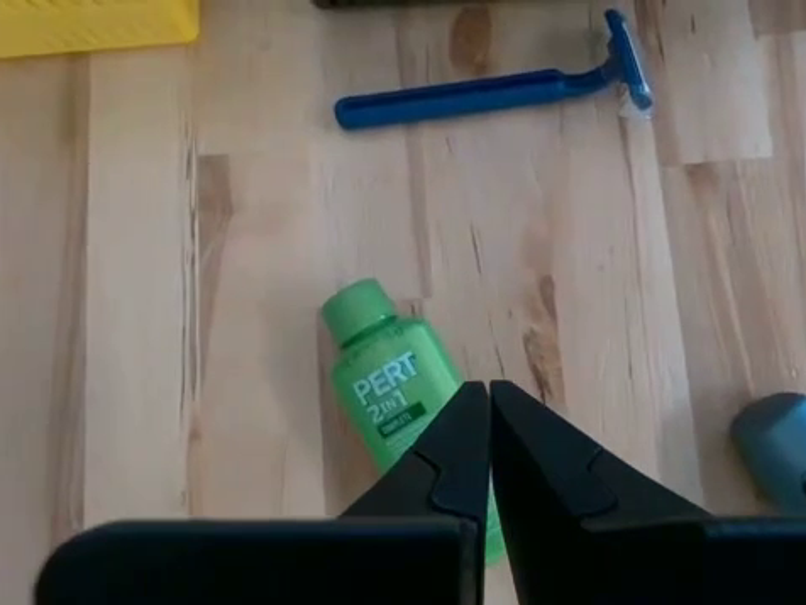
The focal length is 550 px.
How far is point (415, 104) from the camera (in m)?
0.202
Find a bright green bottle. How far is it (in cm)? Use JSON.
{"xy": [390, 394], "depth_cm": 17.1}
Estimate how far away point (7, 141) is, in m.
0.215
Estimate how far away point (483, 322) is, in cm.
19.9
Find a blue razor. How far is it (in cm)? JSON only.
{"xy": [481, 94], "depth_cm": 20.2}
